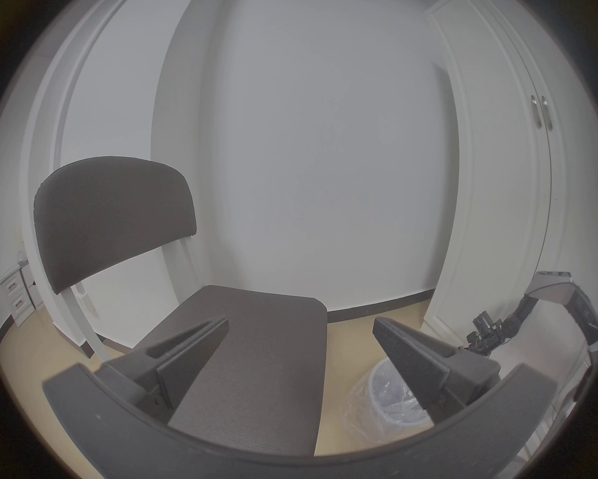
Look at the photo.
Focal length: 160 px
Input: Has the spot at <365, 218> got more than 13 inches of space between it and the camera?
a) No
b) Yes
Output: b
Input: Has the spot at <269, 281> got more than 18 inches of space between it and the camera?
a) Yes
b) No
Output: a
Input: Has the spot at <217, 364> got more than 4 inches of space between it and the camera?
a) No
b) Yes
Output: b
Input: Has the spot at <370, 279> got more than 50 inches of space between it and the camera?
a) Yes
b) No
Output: b
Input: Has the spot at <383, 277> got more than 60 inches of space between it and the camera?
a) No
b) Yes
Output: a
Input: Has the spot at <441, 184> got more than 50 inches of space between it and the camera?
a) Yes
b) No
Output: b
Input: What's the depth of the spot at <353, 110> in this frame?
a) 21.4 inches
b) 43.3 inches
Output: a
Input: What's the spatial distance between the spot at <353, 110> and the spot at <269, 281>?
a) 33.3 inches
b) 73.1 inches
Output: a
